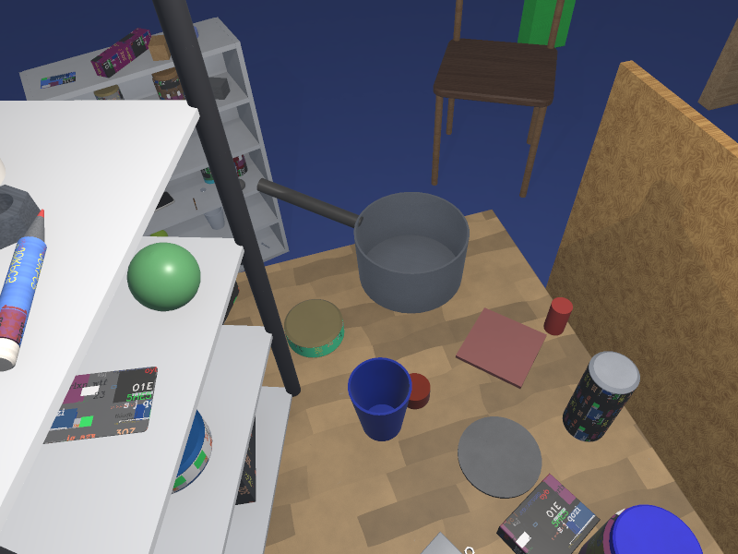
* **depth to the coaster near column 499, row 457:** 0.655 metres
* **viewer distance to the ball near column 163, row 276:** 0.412 metres
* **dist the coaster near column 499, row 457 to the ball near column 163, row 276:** 0.458 metres
